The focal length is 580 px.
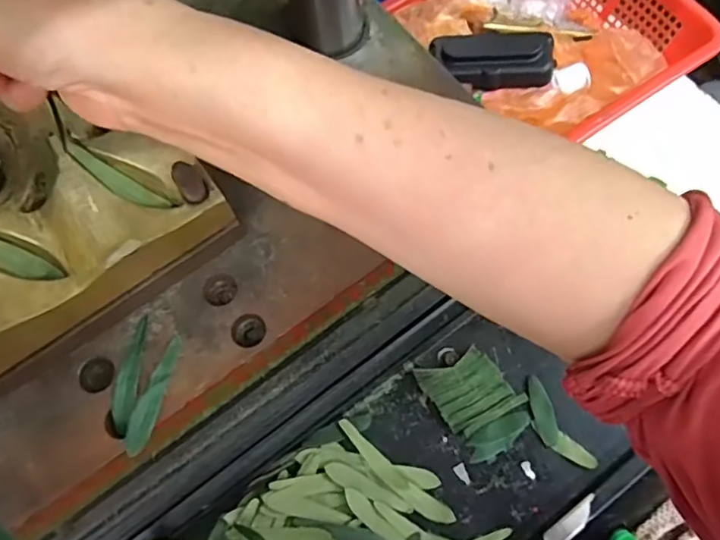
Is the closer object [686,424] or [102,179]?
[686,424]

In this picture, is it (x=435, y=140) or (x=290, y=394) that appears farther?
(x=290, y=394)

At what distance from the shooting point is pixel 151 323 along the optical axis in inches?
13.71

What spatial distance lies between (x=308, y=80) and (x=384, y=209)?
0.165 feet

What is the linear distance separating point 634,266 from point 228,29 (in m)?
0.155

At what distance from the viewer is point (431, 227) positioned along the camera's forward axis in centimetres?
20.4

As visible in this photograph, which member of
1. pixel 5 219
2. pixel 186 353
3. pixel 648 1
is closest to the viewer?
pixel 5 219

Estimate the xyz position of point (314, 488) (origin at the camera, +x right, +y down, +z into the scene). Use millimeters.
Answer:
(-33, 159, 427)

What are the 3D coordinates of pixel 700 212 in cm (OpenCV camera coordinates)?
(11.7, -2.0, 20.0)

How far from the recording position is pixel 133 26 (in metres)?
0.181

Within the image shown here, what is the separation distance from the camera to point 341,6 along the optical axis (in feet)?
1.269

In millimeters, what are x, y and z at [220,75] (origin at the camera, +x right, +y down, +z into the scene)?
(-44, -61, 185)

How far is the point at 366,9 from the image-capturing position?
0.423 m

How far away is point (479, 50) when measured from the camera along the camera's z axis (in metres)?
0.511

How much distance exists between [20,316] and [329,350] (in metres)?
0.186

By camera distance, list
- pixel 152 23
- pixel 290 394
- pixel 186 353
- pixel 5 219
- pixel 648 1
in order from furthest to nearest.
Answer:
pixel 648 1 → pixel 290 394 → pixel 186 353 → pixel 5 219 → pixel 152 23

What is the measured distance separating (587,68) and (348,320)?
31.9 cm

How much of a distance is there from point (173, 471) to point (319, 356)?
119 millimetres

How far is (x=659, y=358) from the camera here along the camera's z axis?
199mm

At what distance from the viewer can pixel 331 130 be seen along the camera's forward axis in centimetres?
19.2

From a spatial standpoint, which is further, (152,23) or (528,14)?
(528,14)

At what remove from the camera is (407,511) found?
43.1cm

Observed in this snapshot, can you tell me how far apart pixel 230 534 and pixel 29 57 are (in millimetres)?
332
